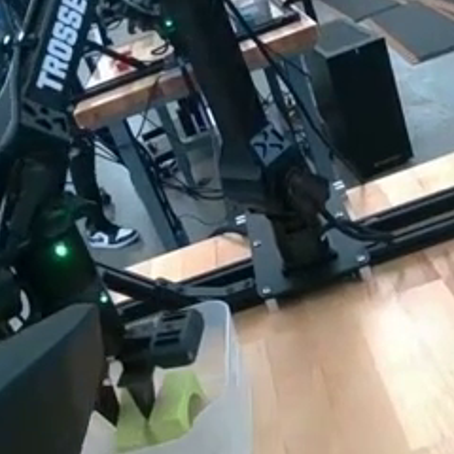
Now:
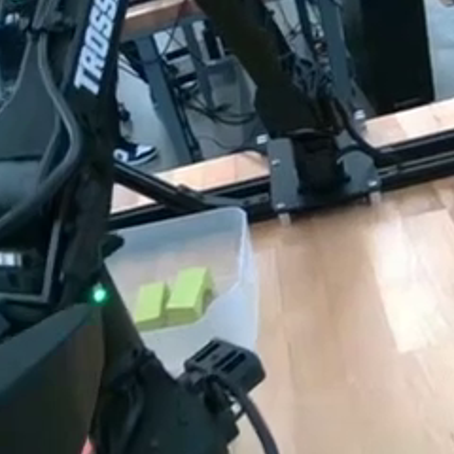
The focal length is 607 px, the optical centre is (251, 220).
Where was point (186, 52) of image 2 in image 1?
[161, 131]
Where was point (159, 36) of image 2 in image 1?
[133, 120]
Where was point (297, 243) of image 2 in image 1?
[288, 330]
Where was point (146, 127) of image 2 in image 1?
[127, 209]
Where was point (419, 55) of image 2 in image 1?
[392, 115]
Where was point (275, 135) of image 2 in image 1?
[254, 213]
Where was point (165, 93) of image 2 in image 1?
[142, 175]
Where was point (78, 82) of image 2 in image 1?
moved
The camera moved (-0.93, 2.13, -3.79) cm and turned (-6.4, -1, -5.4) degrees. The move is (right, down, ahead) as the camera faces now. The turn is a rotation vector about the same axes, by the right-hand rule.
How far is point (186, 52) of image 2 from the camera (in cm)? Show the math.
Same point in image 1: (161, 131)
Lens distortion: small
With the camera's turn undone = (161, 131) rotated by (6.4, 1, 5.4) degrees = (182, 53)
Parallax in x = 182 − 186 = -4 px, too small to triangulate
Depth ≈ 307.3 cm
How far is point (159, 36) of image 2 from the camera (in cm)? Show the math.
Same point in image 1: (133, 120)
Lens distortion: small
With the camera's turn undone = (133, 120) rotated by (6.4, 1, 5.4) degrees = (154, 39)
Parallax in x = 154 − 159 = -5 px, too small to triangulate
Depth ≈ 192.7 cm
